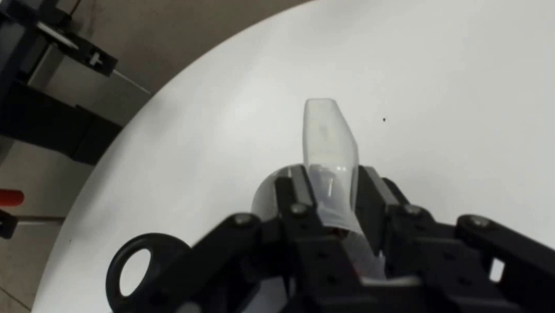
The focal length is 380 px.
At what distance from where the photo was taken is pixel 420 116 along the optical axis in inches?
16.45

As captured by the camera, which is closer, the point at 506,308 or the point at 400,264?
the point at 506,308

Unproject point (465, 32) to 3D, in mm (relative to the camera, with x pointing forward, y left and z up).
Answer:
(422, -204, 135)

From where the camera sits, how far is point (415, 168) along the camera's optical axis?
411 mm

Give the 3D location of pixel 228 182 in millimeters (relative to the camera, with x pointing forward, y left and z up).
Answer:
(444, 57, -30)

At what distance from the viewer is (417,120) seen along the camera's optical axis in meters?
0.418

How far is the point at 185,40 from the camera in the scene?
1254mm

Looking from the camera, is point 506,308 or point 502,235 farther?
point 502,235

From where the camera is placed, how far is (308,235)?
111 mm

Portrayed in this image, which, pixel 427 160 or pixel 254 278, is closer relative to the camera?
pixel 254 278

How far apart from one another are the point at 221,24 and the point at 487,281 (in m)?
1.268

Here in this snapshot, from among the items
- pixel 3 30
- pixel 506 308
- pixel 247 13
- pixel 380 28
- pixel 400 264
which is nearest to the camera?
pixel 506 308

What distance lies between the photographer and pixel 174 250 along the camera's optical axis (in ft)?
1.113

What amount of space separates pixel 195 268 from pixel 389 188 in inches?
3.36

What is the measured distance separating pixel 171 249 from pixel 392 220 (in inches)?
10.16

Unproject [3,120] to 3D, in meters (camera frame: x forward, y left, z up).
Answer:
(0.454, 0.337, 0.045)

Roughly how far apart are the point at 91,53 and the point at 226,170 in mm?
191

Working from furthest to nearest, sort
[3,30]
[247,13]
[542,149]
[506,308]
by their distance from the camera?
1. [247,13]
2. [542,149]
3. [3,30]
4. [506,308]

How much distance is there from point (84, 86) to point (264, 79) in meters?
1.067

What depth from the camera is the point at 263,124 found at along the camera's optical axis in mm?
446

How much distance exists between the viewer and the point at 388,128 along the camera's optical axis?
1.384ft

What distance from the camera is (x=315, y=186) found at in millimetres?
166

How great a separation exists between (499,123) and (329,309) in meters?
0.396
